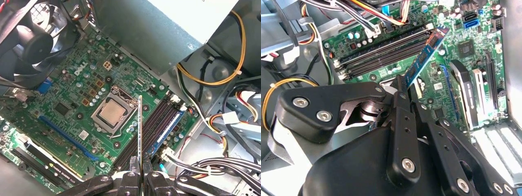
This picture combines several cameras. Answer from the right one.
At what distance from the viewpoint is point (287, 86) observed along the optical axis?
0.965 feet

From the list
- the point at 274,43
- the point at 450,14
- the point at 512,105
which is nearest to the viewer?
the point at 274,43

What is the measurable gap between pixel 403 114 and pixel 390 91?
41mm

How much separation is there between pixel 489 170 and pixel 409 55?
184 millimetres

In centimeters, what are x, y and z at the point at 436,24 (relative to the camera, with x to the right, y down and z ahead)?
(6.2, -9.9, 22.0)

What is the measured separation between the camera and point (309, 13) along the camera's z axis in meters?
0.235

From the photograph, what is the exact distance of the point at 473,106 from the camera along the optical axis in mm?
200

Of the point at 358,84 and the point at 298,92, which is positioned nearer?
the point at 298,92

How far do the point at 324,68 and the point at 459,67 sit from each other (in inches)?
8.50

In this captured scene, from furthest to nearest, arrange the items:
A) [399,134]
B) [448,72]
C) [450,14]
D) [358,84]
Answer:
[448,72] > [450,14] > [358,84] > [399,134]

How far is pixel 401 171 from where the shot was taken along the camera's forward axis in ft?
0.202

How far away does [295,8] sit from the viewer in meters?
0.192

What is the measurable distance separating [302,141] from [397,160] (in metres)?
0.043

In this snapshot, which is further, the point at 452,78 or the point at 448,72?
the point at 448,72

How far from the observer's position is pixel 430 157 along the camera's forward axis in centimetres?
8.4

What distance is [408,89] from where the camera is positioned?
0.513ft

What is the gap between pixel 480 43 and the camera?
8.97 inches

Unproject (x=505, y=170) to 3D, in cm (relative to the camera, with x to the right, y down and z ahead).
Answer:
(16.3, 10.5, 22.8)

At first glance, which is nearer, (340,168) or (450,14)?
(340,168)

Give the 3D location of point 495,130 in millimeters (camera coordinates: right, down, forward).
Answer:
(187, 61, 287)

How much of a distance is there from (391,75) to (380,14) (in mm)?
104

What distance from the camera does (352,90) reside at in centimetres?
10.2

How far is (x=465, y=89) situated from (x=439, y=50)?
7.8 centimetres
